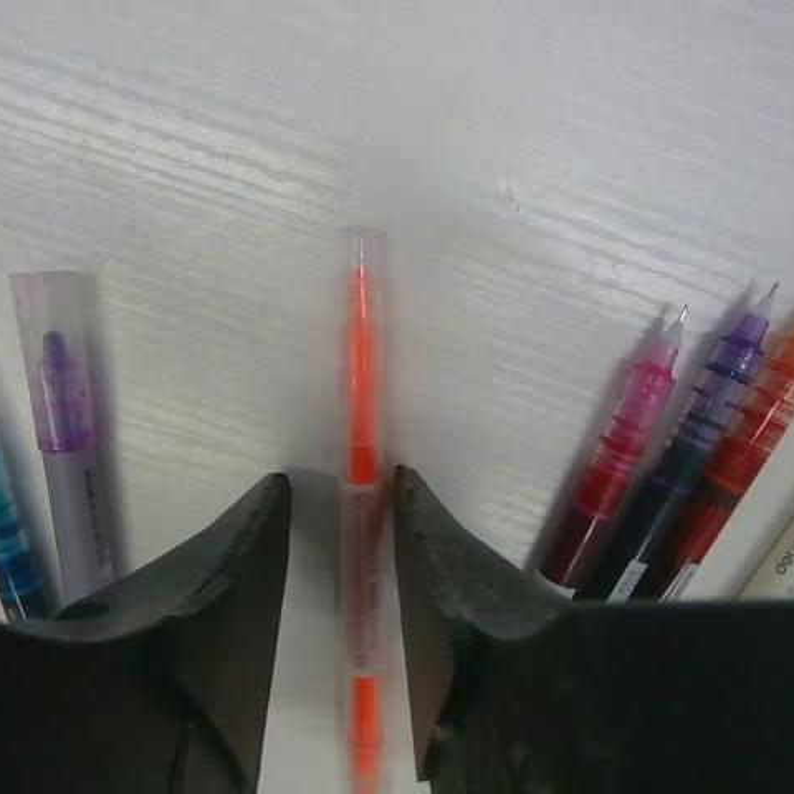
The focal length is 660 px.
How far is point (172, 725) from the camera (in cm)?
5.8
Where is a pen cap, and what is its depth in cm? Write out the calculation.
Location: (50, 298)
Endpoints: (49, 272), (54, 450)
Size in the image = √((54 - 49)² + (450 - 272)²) = 178 px
True size ≈ 3.8 cm
Depth = focal length · true size / size in the image = 660 · 3.8 / 178 = 14.1 cm
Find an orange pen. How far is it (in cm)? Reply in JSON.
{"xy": [363, 483], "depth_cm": 14.8}
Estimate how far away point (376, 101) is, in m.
0.130
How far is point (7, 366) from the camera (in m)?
0.145
